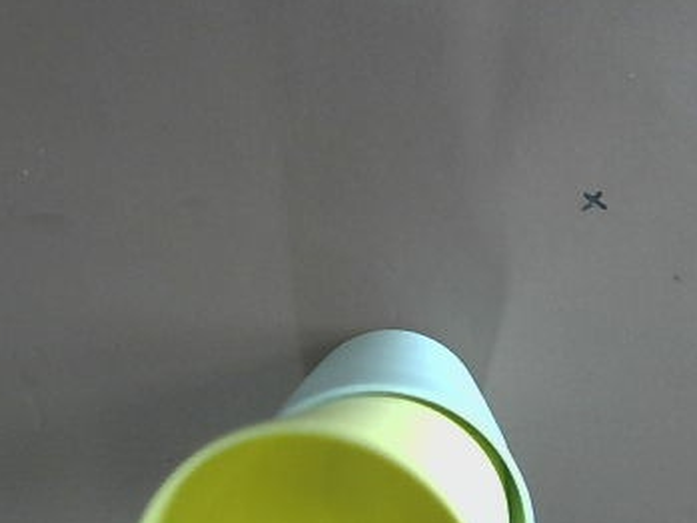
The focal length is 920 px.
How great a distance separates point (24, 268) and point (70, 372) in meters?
0.037

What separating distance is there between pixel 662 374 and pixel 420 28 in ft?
0.451

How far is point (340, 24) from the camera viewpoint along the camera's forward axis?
27.7cm

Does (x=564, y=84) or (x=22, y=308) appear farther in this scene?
(x=22, y=308)

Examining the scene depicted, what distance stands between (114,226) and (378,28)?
0.104 metres

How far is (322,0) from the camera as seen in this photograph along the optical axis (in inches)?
10.82

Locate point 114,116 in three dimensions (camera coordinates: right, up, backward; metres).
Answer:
(-0.072, 0.045, -0.289)

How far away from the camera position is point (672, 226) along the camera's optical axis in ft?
0.940

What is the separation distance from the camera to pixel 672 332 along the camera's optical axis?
29.6cm

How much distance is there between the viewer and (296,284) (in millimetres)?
300

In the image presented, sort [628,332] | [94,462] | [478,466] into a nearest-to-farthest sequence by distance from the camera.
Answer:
[478,466] → [628,332] → [94,462]

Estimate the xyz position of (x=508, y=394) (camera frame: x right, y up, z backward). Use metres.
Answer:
(0.053, -0.044, -0.306)

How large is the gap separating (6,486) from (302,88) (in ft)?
0.557

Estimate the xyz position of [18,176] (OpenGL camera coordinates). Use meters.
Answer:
(-0.102, 0.027, -0.296)

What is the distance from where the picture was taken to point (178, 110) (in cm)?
28.7

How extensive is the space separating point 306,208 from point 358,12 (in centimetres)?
6.3

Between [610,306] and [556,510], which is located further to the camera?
[556,510]

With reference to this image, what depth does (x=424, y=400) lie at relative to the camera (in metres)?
0.233

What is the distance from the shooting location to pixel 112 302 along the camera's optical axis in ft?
1.002

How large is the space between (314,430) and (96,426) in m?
0.137

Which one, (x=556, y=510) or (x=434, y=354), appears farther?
(x=556, y=510)

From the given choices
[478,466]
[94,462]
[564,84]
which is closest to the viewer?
[478,466]

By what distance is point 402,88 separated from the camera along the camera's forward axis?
0.281 metres
